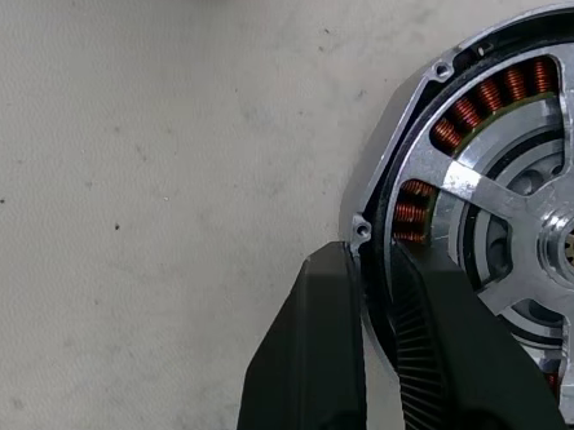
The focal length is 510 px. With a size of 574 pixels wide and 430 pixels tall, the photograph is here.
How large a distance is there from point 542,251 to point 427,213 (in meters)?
0.023

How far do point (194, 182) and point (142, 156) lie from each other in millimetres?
12

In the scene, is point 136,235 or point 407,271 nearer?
point 407,271

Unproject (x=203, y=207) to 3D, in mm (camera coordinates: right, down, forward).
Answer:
(-19, -2, 117)

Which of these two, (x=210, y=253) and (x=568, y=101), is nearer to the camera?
(x=568, y=101)

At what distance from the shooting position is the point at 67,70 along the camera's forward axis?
0.109 m

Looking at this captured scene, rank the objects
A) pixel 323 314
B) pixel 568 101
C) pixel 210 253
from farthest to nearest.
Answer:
pixel 210 253
pixel 568 101
pixel 323 314

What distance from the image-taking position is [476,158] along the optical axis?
10.0 cm

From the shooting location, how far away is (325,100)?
0.388 feet

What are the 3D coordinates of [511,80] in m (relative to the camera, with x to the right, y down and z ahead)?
(0.044, -0.027, 0.098)

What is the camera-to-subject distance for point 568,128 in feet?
0.312

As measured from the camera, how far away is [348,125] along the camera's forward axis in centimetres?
12.0

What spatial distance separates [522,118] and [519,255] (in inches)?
1.06

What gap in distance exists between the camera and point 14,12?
4.16 inches

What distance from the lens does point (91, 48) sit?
0.358ft

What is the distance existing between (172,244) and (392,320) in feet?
0.168

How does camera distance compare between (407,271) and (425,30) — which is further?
(425,30)

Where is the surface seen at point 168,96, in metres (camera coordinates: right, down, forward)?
(-0.026, -0.026, 0.113)

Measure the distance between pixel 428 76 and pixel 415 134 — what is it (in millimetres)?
12

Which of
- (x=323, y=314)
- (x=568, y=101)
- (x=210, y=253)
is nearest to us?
(x=323, y=314)

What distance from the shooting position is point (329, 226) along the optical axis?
0.398 feet

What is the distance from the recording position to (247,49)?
115 millimetres

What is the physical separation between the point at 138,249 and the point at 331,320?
6.0 cm
